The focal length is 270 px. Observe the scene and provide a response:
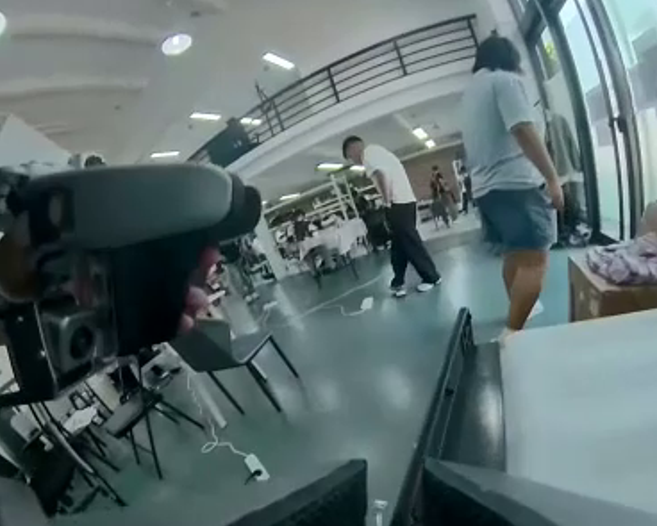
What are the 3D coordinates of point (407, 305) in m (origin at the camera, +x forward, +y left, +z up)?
(2.327, -0.708, -0.373)

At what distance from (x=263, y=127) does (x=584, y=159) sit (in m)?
5.593

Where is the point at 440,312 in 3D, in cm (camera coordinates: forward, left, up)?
(198.1, -87.9, -37.8)

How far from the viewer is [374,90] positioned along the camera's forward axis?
435.8 cm

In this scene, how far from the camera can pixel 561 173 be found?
6.938 ft

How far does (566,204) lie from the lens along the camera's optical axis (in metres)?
2.138

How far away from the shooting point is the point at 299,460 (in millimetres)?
1114

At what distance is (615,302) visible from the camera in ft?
1.912

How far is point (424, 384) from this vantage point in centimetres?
128.3

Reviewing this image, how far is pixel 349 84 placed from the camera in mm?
4753

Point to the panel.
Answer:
[447,398]

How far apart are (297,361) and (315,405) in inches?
25.49

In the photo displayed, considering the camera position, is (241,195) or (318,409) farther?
(318,409)

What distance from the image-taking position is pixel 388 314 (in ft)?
7.530

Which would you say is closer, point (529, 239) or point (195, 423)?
point (529, 239)

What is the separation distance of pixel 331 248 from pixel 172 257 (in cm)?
414.3

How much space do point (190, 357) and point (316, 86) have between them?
530.9 centimetres
